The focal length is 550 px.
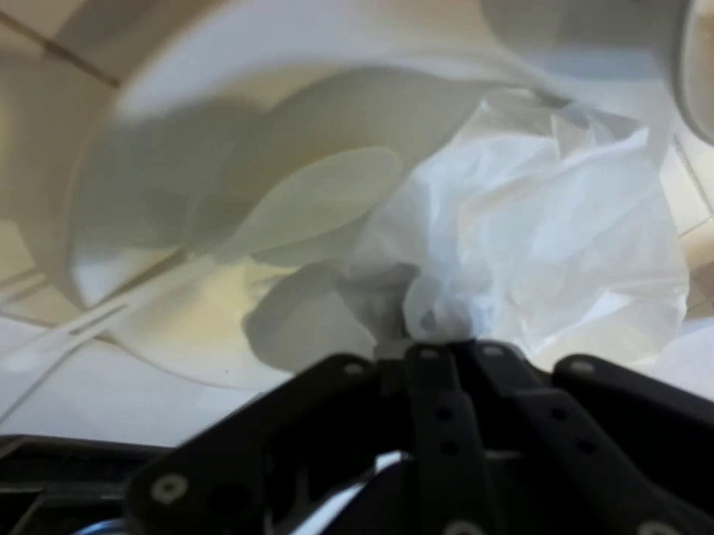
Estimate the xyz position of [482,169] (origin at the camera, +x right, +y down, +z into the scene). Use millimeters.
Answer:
(33, -26, 146)

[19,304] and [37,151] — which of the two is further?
[19,304]

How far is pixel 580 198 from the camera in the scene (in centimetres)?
16.1

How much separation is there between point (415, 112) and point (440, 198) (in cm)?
4.3

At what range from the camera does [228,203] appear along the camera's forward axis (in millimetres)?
178

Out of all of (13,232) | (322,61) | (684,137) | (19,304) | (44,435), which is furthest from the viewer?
(44,435)

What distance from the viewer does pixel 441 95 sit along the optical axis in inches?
6.70

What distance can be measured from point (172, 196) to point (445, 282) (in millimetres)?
87

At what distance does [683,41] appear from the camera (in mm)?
113

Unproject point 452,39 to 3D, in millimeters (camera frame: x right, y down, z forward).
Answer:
(26, -63, 152)

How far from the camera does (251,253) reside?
0.642 feet

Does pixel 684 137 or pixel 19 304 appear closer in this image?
pixel 19 304

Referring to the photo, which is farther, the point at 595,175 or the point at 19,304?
the point at 19,304

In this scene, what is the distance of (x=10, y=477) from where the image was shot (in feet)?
0.82

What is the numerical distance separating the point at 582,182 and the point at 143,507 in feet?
0.46

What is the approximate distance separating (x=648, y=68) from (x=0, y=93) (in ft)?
0.63

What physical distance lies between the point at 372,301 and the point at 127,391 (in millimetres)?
171

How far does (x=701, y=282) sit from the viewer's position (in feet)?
1.17

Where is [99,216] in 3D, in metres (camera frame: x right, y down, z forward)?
(-0.077, -0.015, 0.160)

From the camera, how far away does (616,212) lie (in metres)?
0.17

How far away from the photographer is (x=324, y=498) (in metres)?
0.11

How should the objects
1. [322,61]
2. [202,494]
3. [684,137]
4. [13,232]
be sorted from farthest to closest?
[684,137] → [13,232] → [322,61] → [202,494]

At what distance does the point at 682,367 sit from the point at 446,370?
44.5 centimetres
